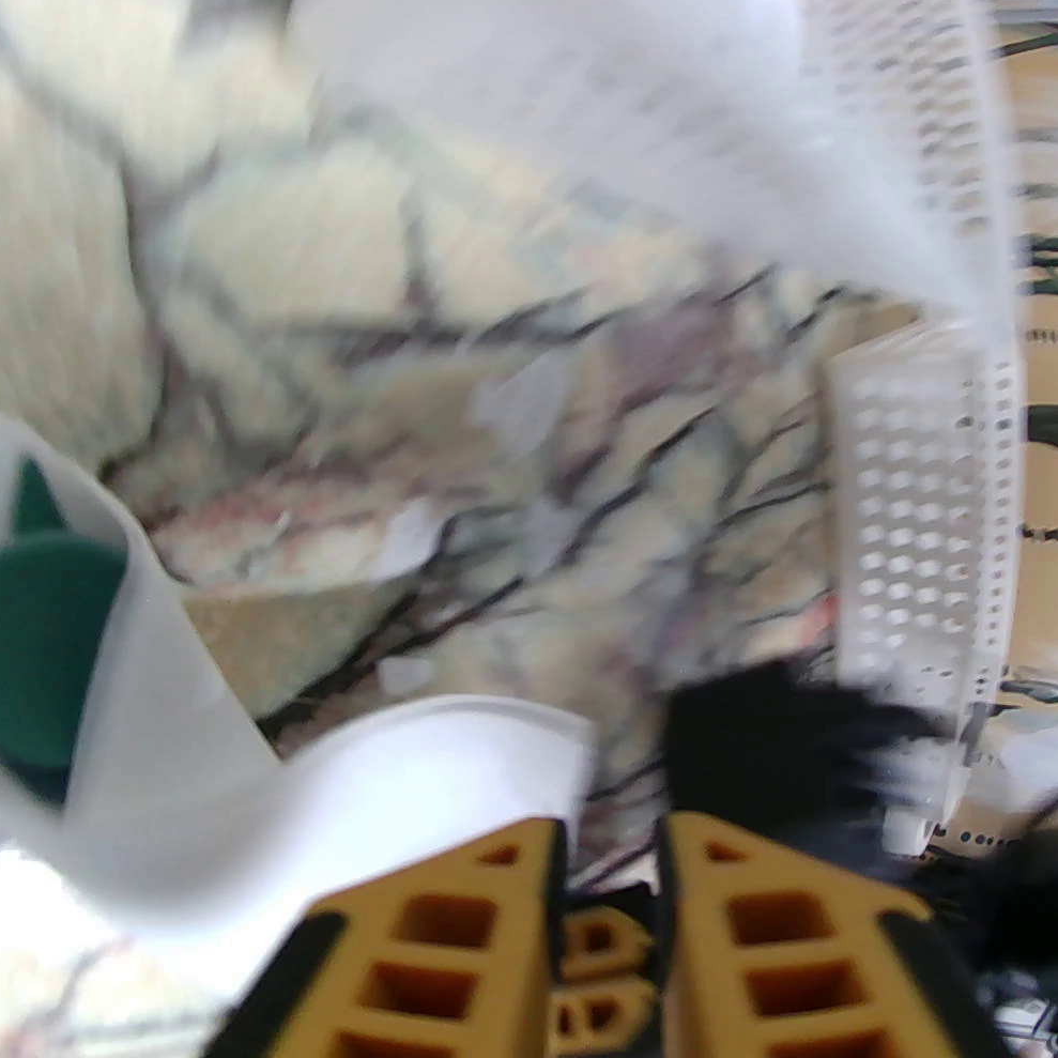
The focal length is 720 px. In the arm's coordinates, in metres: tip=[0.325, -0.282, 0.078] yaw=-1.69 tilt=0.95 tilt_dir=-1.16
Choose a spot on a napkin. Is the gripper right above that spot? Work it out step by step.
Napkin: at (346, 777)
Spot straight below the gripper: (313, 696)
Error right in the picture ≈ 0.007 m
Error up in the picture ≈ -0.021 m
Picture right, in the arm's axes = (cos(yaw), sin(yaw)) = (cos(-1.69), sin(-1.69)) = (-0.119, -0.993)
Picture up, in the arm's axes = (-sin(yaw), cos(yaw)) = (0.993, -0.119)
Move = error right * picture right + error up * picture up = 0.007 * (-0.119, -0.993) + (-0.021) * (0.993, -0.119) = (-0.022, -0.004) m
Goal = tip + move = (0.325, -0.282) + (-0.022, -0.004) = (0.303, -0.286) m
Distance to move = sqrt((-0.022)^2 + (-0.004)^2) = 0.022 m
Lined up (within 0.02 m)? 0.022 >= 0.02, so no
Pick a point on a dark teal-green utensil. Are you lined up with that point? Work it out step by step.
Dark teal-green utensil: at (35, 626)
Spot straight below the gripper: (313, 696)
Error right in the picture ≈ -0.059 m
Error up in the picture ≈ 0.023 m
Picture right, in the arm's axes = (cos(yaw), sin(yaw)) = (cos(-1.69), sin(-1.69)) = (-0.119, -0.993)
Picture up, in the arm's axes = (-sin(yaw), cos(yaw)) = (0.993, -0.119)
Move = error right * picture right + error up * picture up = -0.059 * (-0.119, -0.993) + 0.023 * (0.993, -0.119) = (0.030, 0.056) m
Goal = tip + move = (0.325, -0.282) + (0.030, 0.056) = (0.355, -0.226) m
Distance to move = sqrt(0.030^2 + 0.056^2) = 0.064 m
Lined up (within 0.02 m)? 0.064 >= 0.02, so no
